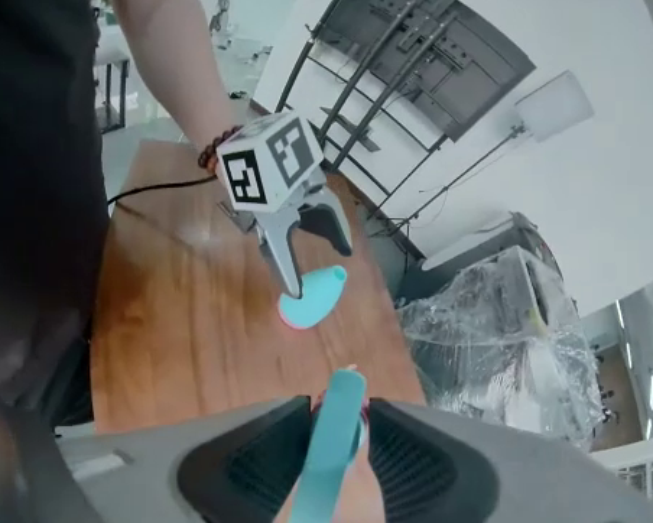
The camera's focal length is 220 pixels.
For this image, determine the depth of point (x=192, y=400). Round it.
The depth is 24cm.
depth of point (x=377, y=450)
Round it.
Around 8cm.
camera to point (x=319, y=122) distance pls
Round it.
I'd say 158cm.
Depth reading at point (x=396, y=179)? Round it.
It's roughly 152cm from the lens.
